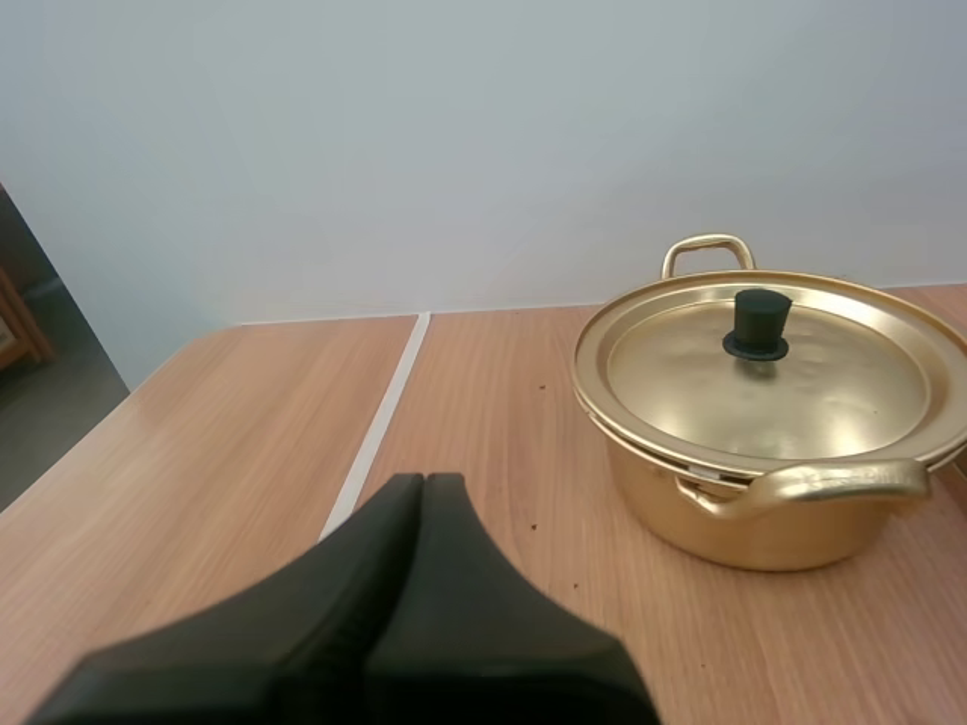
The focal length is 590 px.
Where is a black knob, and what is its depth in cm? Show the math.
Location: (756, 323)
Endpoints: (751, 362), (769, 290)
Size in pixels = √((769 - 751)² + (362 - 290)²) = 74 px
Actual size ≈ 3.3 cm
Distance = focal length × actual size / size in pixels = 590 × 3.3 / 74 = 26.3 cm
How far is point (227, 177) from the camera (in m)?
0.475
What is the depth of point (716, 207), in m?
0.440
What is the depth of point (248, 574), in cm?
28.9
